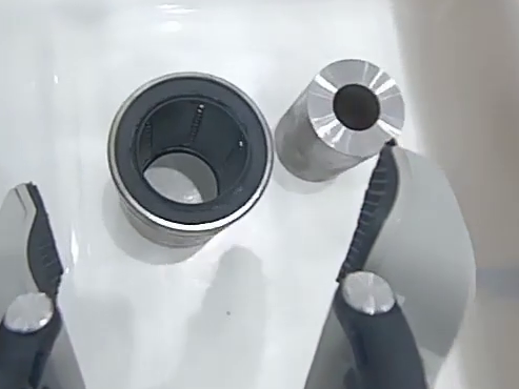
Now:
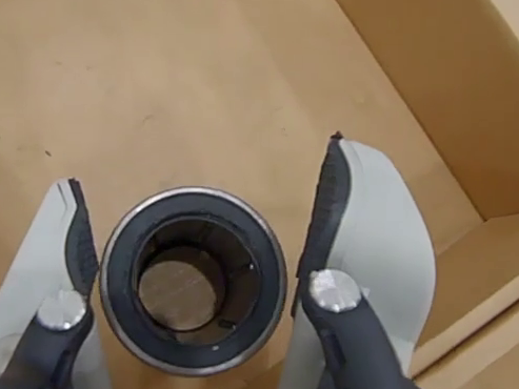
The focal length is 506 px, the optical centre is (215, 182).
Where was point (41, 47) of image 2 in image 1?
out of view
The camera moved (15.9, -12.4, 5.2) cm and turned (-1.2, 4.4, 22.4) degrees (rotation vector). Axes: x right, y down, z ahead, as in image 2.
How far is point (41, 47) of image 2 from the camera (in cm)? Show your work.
Match in image 1: out of view, so can't triangulate
Depth: about 21.7 cm
